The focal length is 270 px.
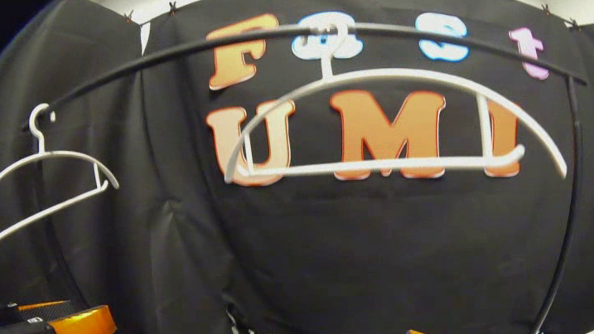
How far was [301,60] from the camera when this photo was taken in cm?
89.1

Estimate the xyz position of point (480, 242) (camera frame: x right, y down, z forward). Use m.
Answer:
(0.703, 0.300, 0.794)

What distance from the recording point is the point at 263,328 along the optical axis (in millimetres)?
1167

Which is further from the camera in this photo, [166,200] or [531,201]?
[166,200]

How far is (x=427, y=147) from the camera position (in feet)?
2.659

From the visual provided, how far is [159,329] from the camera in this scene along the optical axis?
76.3 cm

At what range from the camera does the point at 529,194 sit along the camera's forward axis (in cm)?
73.1

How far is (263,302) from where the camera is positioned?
1134 mm

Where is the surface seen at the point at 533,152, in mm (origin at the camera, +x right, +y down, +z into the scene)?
(885, -120, 713)

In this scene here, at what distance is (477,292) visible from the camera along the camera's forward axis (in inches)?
32.10

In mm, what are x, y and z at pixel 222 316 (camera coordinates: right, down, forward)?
(-393, 792, 1059)

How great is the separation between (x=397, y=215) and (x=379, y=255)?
7.68 inches

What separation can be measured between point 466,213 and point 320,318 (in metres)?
0.841

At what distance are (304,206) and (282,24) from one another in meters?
0.812

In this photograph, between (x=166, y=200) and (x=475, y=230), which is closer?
(x=475, y=230)

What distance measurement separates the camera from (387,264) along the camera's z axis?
0.897 meters

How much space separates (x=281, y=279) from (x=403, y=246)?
542 mm

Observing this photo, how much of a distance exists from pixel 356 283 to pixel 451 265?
0.396 meters

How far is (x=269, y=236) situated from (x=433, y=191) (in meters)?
0.651

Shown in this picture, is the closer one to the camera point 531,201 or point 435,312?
point 531,201

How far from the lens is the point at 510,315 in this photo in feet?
2.555
